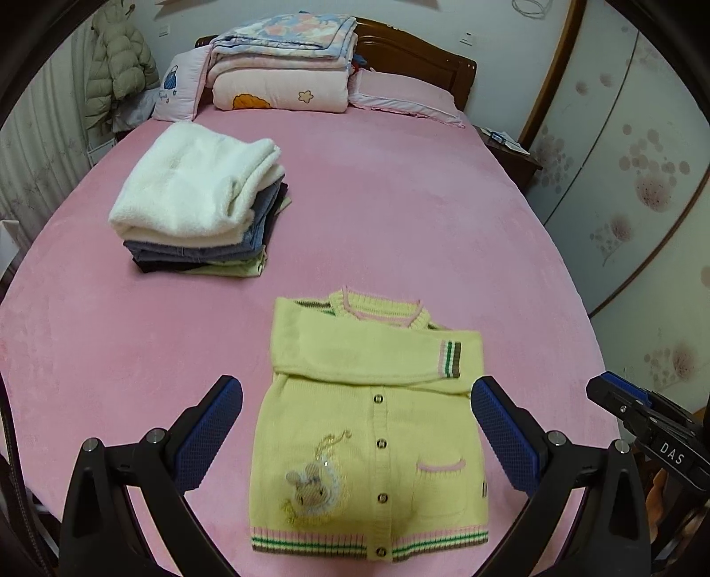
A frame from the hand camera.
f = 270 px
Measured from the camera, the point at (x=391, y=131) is 96.4 cm away.
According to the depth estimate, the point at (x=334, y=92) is 90.7 cm from the camera.
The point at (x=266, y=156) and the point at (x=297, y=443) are 46.9 cm apart.
